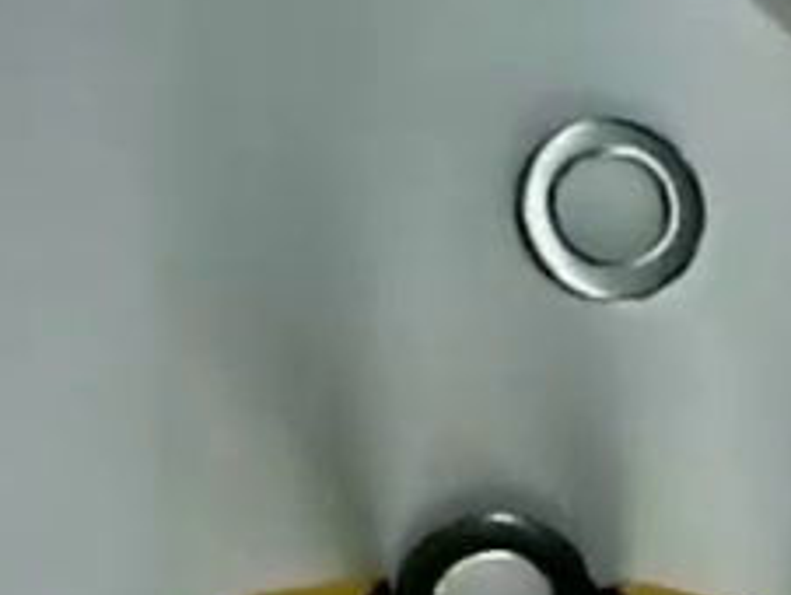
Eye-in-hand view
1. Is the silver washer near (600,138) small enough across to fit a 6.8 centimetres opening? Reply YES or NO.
YES
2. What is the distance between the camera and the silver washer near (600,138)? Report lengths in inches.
I'd say 5.5 inches.
